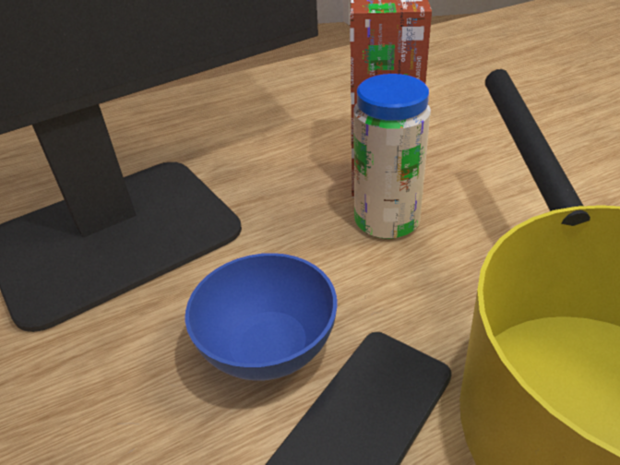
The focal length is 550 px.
closer one? the jar at 390,154 / point 176,118
Answer in a sentence. From the camera's viewpoint, the closer of the jar at 390,154 and point 176,118 is the jar at 390,154.
Which one is closer to the lens, point 51,223 or the bowl at 262,315, in this image? Answer in a sentence. Between point 51,223 and the bowl at 262,315, the one that comes first in depth is the bowl at 262,315.
Determine whether the monitor at 60,93 is positioned at a distance of less than 7 inches from the camera. No.
